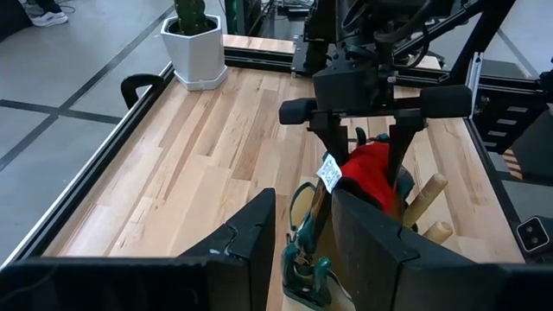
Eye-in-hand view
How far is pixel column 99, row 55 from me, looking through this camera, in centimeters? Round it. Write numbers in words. Two hundred forty-two centimetres
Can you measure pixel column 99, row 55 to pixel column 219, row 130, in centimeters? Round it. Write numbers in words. Two hundred forty-six centimetres
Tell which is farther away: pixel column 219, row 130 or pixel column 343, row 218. Pixel column 219, row 130
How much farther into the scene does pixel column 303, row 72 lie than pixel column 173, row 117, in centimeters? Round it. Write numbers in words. Eleven centimetres
